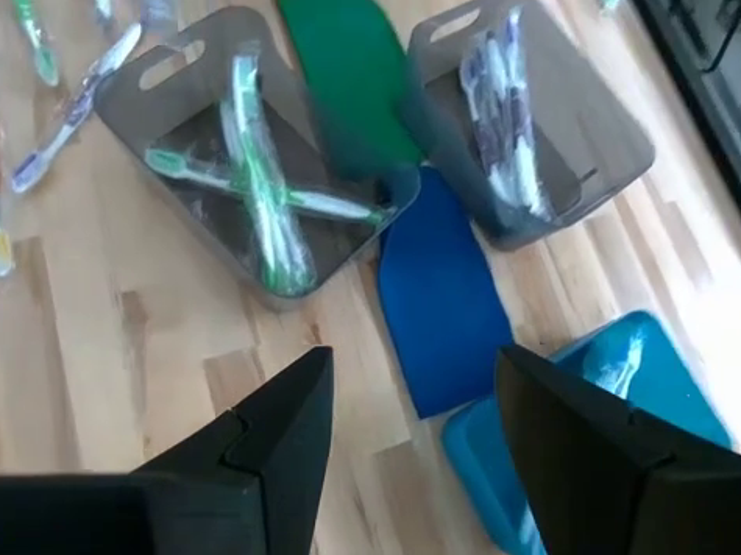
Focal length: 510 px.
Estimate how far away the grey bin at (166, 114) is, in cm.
36.2
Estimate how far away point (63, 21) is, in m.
0.42
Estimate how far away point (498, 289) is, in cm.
43.6
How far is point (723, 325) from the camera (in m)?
0.48
